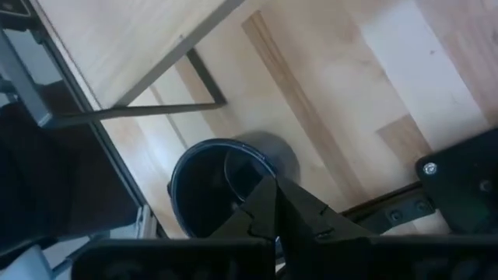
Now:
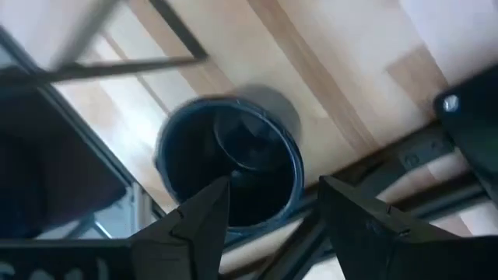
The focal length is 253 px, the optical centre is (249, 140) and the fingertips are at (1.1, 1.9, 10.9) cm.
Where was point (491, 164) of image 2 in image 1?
[468, 229]
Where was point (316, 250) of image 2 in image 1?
out of view
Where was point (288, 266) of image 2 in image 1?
out of view
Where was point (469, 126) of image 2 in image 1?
[447, 191]
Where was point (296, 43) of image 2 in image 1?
[302, 101]
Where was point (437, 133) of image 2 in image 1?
[419, 194]
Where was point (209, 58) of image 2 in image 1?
[228, 105]
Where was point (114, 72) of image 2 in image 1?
[151, 113]
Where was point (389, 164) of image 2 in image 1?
[375, 216]
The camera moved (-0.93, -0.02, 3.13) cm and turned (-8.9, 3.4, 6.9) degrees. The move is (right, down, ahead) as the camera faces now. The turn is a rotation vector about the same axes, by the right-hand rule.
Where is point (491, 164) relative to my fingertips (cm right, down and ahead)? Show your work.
Match in image 1: (468, 229)
Lens distortion: small
With the camera's turn undone = (468, 229) rotated by (8.9, -3.4, -6.9) degrees = (443, 160)
Disparity in x = 443 - 491 = -48 px
Pixels from centre = 443 - 249 = 194 px
Depth = (focal length × move right - pixels from centre × move ahead) / disparity = (253 × (-0.93) - 194 × 3.13) / (-48) = (-235.29 - 607.22) / (-48) = -842.51 / (-48) = 17.6 cm
Right of the camera ≈ 17.1 cm
Down from the camera ≈ 1.7 cm
From the fingertips = (right, down, depth) - fingertips = (17.1, 1.7, 17.6) - (1.1, 1.9, 10.9) = (16.0, -0.2, 6.7) cm
Between the fingers? no
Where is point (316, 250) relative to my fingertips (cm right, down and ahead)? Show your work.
Match in image 1: out of view, so can't triangulate
Depth ≈ 17.9 cm
Right of the camera = (x - centre x) × depth / focal length = (316 - 249) × 17.9 / 253 = 4.7 cm
Down from the camera = (y - centre y) × depth / focal length = (250 - 140) × 17.9 / 253 = 7.8 cm
From the fingertips = (right, down, depth) - fingertips = (4.7, 7.8, 17.9) - (1.1, 1.9, 10.9) = (3.6, 5.9, 7.0) cm
Between the fingers? no
